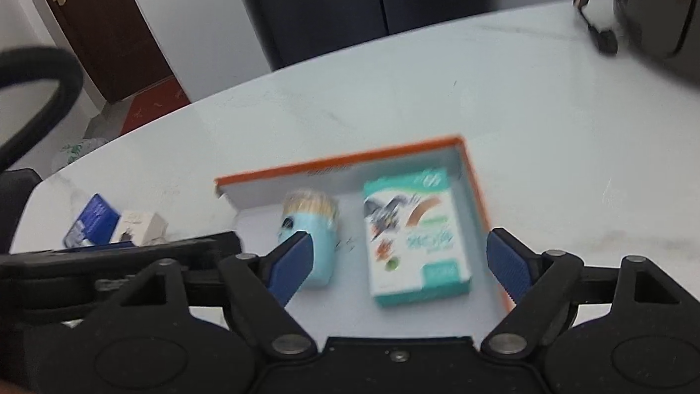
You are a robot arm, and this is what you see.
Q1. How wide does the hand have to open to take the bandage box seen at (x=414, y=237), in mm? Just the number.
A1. 64

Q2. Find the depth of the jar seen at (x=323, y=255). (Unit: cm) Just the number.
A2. 26.0

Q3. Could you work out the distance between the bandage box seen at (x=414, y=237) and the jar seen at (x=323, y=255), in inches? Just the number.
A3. 2.7

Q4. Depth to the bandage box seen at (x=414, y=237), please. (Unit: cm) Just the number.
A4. 24.8

